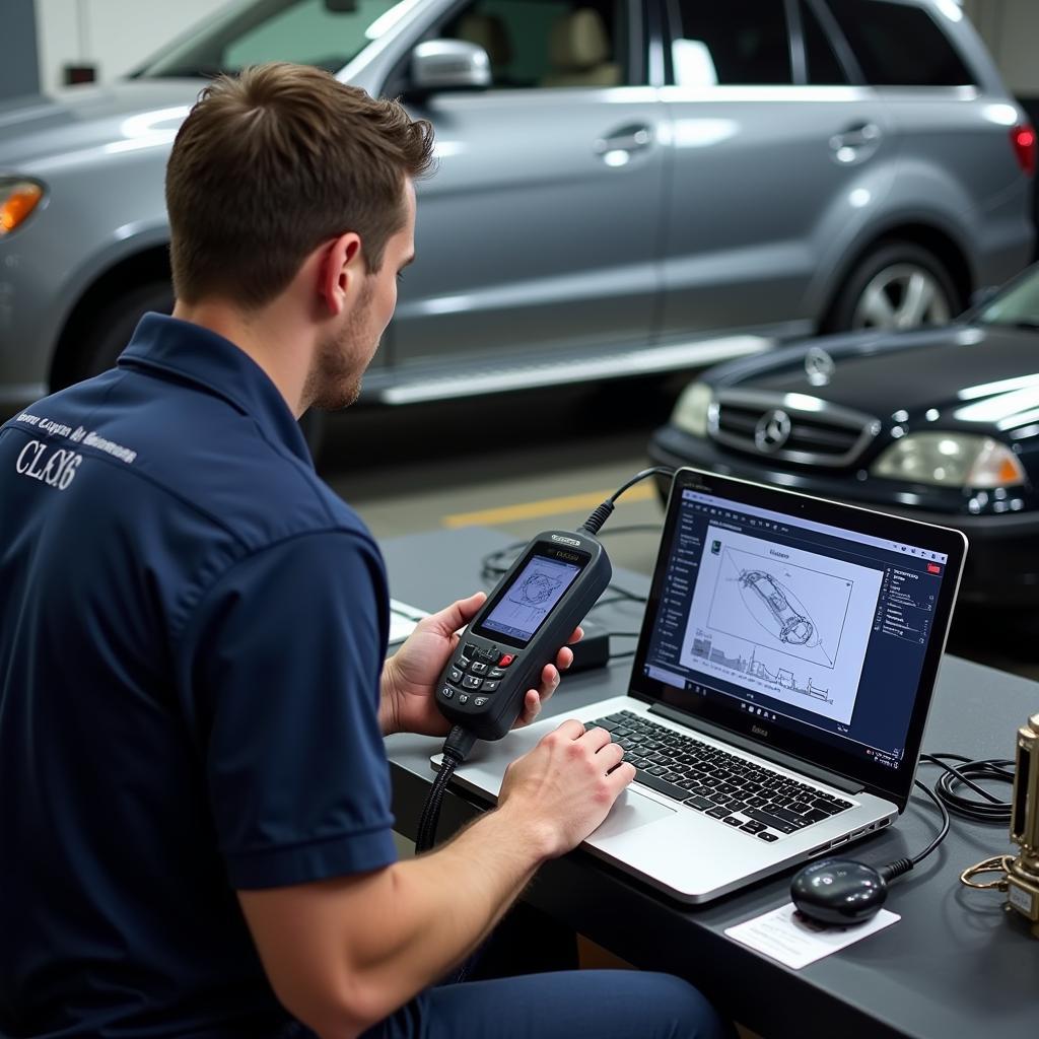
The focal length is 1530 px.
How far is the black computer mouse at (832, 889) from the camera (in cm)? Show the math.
Opposite edges: (790, 893), (887, 893)
Real span ~ 8.8 cm
Apparent span = 887 - 790 = 97 px
Depth = focal length * real span / apparent span = 1530 * 8.8 / 97 = 138.8 cm
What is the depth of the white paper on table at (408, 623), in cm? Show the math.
Opposite edges: (392, 599), (392, 647)
Real span ~ 7.2 cm
Apparent span = 647 - 599 = 48 px
Depth = focal length * real span / apparent span = 1530 * 7.2 / 48 = 229.5 cm
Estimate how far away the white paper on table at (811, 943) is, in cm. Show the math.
Opposite edges: (724, 932), (900, 918)
Real span ~ 16.0 cm
Apparent span = sqrt((900 - 724)**2 + (932 - 918)**2) = 177 px
Depth = focal length * real span / apparent span = 1530 * 16.0 / 177 = 138.3 cm
